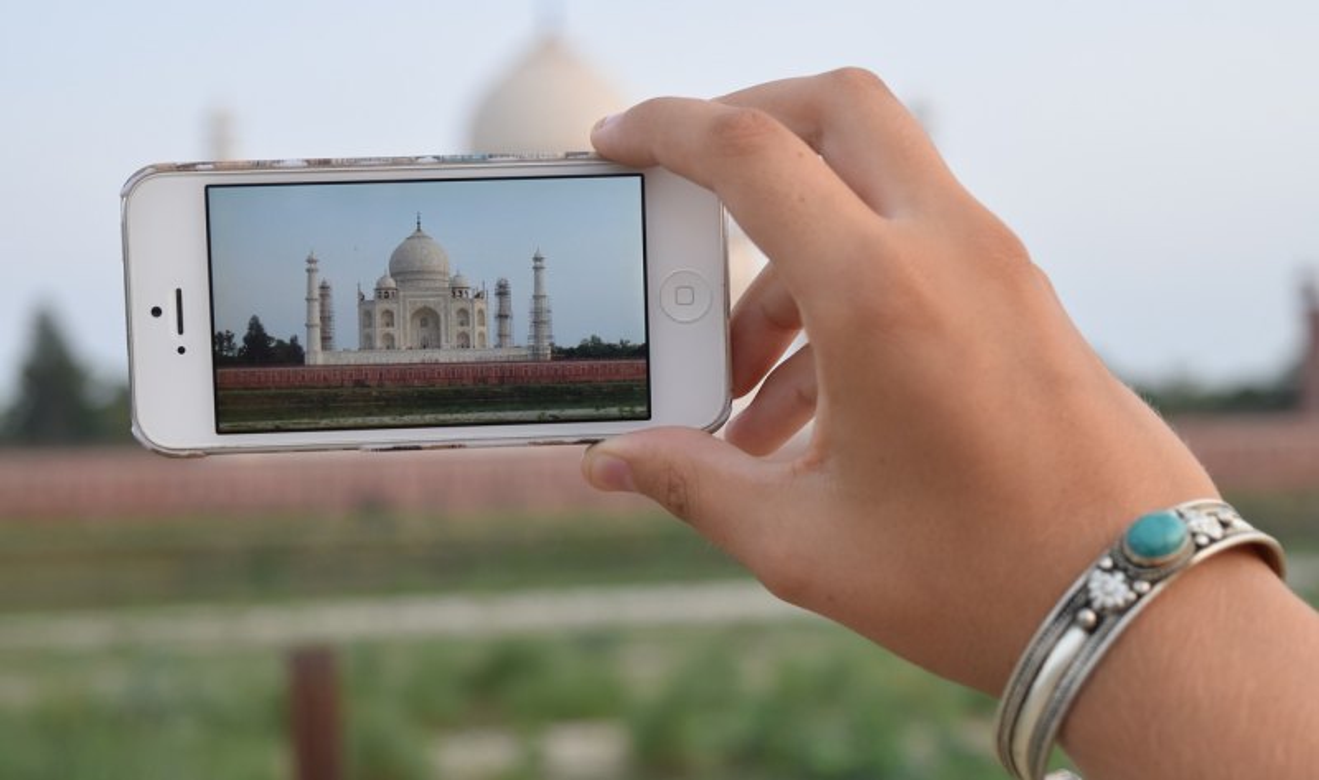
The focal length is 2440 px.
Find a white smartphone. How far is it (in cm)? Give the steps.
Location: (419, 304)
Endpoints: (127, 304), (726, 299)
Span in the image = √((726 - 127)² + (304 - 299)²) = 599 px
Real span ≈ 12.4 cm
Depth = focal length × real span / span in the image = 2440 × 12.4 / 599 = 50.5 cm
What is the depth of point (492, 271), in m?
0.505
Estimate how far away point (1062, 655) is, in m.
0.386
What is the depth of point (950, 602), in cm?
40.5
